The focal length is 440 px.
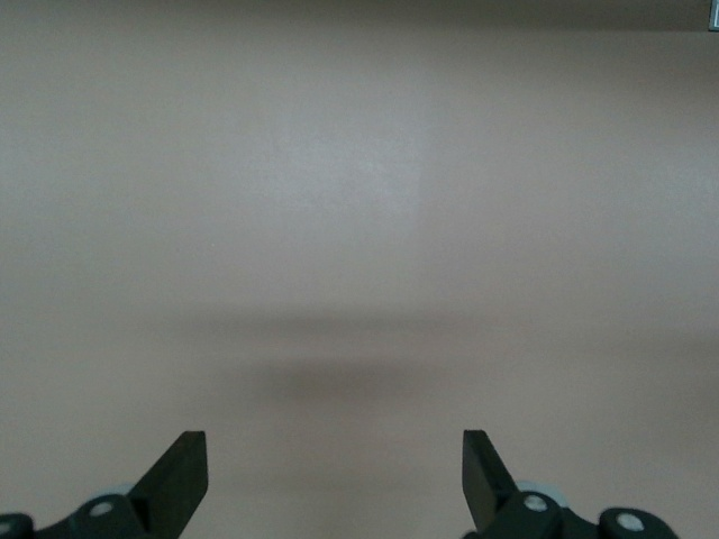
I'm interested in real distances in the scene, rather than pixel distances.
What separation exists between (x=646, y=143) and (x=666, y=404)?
381 millimetres

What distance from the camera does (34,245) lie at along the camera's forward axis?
1.865ft

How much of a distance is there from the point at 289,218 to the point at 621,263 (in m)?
0.471

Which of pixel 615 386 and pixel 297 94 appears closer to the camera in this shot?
pixel 297 94

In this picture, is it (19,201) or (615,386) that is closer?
(19,201)

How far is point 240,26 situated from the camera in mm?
559

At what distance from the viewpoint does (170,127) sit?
1.855ft

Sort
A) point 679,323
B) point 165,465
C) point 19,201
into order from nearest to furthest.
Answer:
point 165,465, point 19,201, point 679,323

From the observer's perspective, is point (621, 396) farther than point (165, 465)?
Yes

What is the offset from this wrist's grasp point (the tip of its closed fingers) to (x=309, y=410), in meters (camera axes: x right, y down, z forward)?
(-0.064, 0.128, 0.443)

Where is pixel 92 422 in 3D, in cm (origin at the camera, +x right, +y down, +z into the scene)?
(-37.1, 20.4, 59.3)

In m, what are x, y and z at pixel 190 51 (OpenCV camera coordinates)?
(-0.223, -0.289, 0.558)

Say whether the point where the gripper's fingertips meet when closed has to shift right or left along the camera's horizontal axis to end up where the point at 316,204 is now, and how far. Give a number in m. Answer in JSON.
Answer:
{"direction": "left", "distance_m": 0.052}

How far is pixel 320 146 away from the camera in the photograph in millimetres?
578

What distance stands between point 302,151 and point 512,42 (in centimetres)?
31.7

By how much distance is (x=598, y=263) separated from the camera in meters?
0.612

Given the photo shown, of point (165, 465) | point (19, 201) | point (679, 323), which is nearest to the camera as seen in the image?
point (165, 465)

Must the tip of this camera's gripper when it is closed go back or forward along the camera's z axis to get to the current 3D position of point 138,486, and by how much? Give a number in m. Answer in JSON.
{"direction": "back", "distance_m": 0.049}

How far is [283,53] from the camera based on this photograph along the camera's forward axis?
0.565 metres

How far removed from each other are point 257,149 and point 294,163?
0.052 m

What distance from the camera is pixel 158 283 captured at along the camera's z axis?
0.582m

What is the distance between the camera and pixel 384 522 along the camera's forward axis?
628mm

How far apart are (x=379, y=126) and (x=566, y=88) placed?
26.2 centimetres

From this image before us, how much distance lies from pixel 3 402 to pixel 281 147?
1.669 feet

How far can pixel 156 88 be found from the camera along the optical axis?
560 millimetres

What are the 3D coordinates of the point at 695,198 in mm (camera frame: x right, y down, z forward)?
(472, -108, 611)

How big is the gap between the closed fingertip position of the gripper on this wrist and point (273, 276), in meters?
0.443
